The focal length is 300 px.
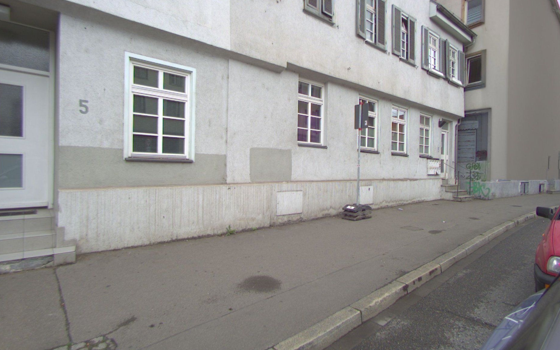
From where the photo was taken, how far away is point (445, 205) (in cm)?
1059

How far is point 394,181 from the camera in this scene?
10.1 metres

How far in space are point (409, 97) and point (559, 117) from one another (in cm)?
1271

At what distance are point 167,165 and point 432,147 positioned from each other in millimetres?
10959

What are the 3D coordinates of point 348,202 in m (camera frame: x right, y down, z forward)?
(1.93, 0.76, 8.49)

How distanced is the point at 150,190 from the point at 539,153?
19.5 metres

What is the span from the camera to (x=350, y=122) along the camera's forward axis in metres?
8.67

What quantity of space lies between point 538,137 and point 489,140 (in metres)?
5.21

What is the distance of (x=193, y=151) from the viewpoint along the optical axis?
5.59 meters

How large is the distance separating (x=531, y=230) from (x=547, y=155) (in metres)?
12.2

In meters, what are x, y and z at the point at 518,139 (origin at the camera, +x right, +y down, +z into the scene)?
(11.35, -1.63, 14.48)

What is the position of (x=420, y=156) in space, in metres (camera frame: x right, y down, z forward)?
(5.38, -0.68, 11.56)

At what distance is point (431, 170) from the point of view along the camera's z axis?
12.0 meters

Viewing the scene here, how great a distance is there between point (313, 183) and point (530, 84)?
14763 millimetres

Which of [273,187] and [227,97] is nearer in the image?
[227,97]

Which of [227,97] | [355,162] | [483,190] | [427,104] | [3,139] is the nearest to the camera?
[3,139]

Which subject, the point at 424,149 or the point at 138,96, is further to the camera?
the point at 424,149

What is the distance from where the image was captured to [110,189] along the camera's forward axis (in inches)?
178

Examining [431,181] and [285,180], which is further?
[431,181]

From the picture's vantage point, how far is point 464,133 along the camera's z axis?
568 inches

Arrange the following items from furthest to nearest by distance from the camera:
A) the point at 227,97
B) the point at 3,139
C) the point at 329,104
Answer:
the point at 329,104 > the point at 227,97 > the point at 3,139

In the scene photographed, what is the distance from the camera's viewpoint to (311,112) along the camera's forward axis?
7836 mm

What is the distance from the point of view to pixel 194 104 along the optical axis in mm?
5555
